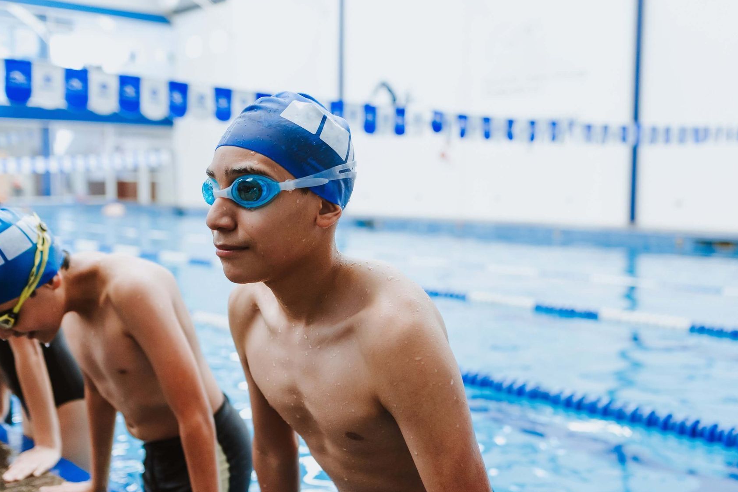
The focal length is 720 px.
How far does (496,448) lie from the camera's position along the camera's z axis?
4107 millimetres

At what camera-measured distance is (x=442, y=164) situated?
1717 cm

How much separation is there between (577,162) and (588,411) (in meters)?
10.8

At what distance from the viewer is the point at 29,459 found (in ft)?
8.11

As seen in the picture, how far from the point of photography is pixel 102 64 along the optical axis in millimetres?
25019

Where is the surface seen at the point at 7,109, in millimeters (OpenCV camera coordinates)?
(-11637, -4402, 23660)

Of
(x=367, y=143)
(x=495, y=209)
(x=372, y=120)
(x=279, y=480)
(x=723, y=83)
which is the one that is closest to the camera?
(x=279, y=480)

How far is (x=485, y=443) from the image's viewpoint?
13.8 feet

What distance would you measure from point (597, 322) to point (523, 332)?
82 centimetres

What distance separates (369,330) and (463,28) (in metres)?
16.3

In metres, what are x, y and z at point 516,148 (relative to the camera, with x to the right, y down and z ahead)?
(3.18, -2.11, 15.55)

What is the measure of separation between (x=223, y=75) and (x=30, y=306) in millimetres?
22900

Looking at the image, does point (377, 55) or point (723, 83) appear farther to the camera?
point (377, 55)

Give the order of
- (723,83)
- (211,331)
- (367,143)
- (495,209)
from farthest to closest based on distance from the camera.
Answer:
(367,143) > (495,209) > (723,83) > (211,331)

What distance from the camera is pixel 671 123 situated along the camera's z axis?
42.7 feet

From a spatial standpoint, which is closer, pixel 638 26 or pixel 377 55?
pixel 638 26

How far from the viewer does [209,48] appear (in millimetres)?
24276

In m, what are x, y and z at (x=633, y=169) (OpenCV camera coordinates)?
(5.05, -1.47, 13.66)

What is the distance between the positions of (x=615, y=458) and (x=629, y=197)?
10873 mm

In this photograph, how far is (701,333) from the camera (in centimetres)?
627

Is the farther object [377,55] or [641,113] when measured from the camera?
[377,55]

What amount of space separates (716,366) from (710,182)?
8.36 metres

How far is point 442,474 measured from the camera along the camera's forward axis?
46.0 inches
